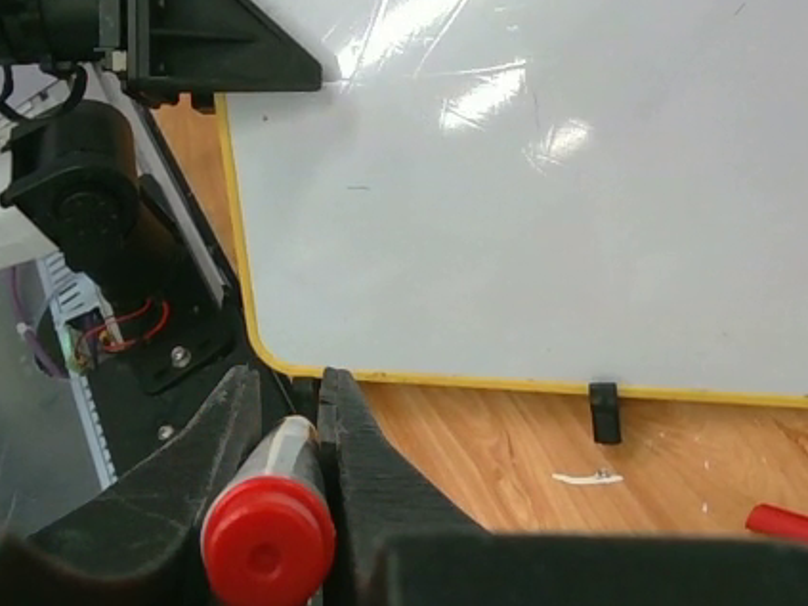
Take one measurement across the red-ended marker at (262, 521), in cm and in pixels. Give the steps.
Physical size ≈ 1.1 cm
Opposite edges: (203, 533), (327, 509)
Size in the image = √((327 − 203)² + (533 − 509)²) = 126 px
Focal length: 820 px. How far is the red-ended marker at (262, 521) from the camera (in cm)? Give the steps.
Distance = focal length × physical size ÷ size in the image = 820 × 1.1 ÷ 126 = 7.2 cm
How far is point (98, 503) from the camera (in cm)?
8.7
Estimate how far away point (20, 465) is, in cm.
55.5
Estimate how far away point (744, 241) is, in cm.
38.0
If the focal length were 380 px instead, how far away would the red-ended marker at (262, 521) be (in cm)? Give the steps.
Distance = focal length × physical size ÷ size in the image = 380 × 1.1 ÷ 126 = 3.3 cm
